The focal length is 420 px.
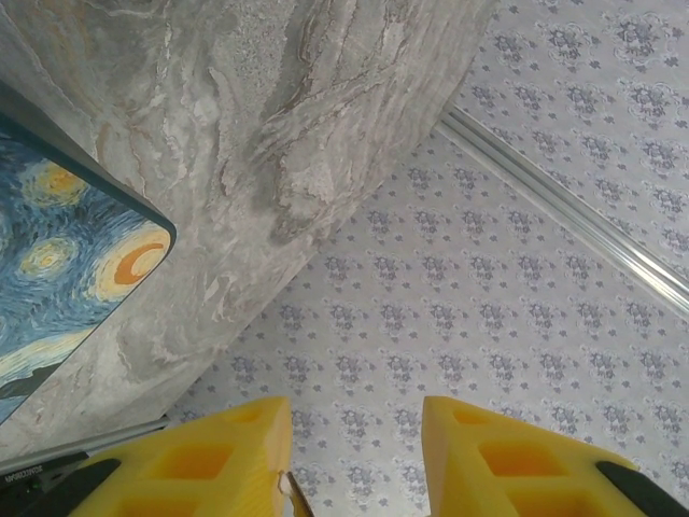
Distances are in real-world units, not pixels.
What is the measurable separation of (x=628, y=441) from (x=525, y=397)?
17.8 cm

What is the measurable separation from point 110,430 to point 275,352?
0.252 m

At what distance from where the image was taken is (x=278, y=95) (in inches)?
11.77

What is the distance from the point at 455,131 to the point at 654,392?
0.569 meters

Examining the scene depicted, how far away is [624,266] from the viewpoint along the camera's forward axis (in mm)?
761

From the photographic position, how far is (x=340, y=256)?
74.0 cm

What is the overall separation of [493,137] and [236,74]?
24.38 inches

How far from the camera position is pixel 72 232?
0.380ft

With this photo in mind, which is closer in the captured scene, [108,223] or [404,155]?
[108,223]

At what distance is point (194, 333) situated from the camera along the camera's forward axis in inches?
19.69

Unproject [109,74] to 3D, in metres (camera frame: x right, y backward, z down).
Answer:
(-0.102, -0.183, -0.080)

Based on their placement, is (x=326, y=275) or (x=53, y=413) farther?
(x=326, y=275)

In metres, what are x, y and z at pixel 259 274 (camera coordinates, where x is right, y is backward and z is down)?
(-0.108, -0.553, 0.020)

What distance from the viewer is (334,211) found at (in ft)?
2.089

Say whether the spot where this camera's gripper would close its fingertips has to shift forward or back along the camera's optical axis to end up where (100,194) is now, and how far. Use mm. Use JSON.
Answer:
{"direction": "forward", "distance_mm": 23}

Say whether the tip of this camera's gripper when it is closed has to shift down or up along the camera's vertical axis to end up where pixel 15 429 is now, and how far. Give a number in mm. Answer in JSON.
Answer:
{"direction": "down", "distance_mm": 100}

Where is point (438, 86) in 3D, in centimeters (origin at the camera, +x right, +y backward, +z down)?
(14.0, -61.2, -25.0)

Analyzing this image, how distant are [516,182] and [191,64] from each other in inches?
27.80

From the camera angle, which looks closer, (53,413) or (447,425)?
(447,425)

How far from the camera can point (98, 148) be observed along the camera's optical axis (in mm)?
205

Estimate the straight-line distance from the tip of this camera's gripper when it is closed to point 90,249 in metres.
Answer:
0.093

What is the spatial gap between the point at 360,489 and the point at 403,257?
37.7 cm

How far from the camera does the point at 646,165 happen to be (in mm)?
592

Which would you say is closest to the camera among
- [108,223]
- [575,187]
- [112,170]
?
[108,223]

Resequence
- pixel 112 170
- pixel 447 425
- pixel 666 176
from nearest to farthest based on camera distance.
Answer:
pixel 447 425, pixel 112 170, pixel 666 176

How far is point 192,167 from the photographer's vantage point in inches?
10.96

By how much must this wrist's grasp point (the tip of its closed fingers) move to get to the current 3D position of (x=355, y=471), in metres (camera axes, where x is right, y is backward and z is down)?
(0.019, -0.550, 0.291)
